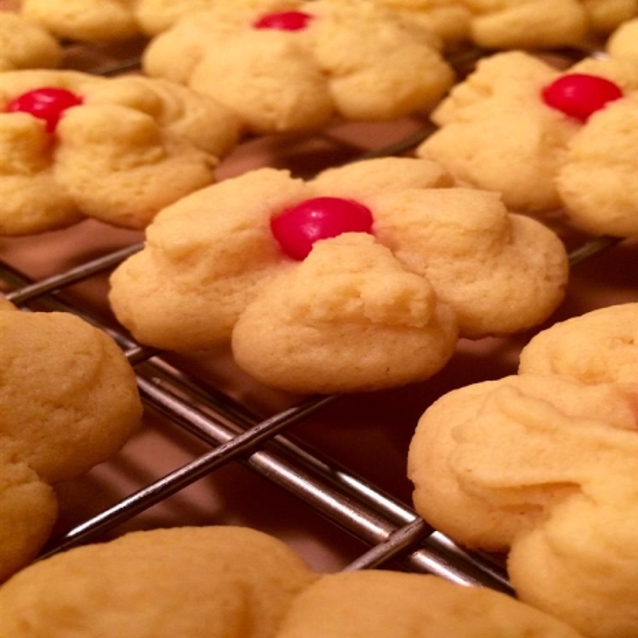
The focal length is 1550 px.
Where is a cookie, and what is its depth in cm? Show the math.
Location: (344, 278)
Opposite edges: (114, 282), (566, 266)
Apparent size = √((566 − 114)² + (282 − 266)²) = 452 px
True size ≈ 3.9 cm
Depth = focal length × true size / apparent size = 1550 × 3.9 / 452 = 13.4 cm
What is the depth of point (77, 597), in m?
0.099
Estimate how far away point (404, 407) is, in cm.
14.1
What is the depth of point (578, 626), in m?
0.106
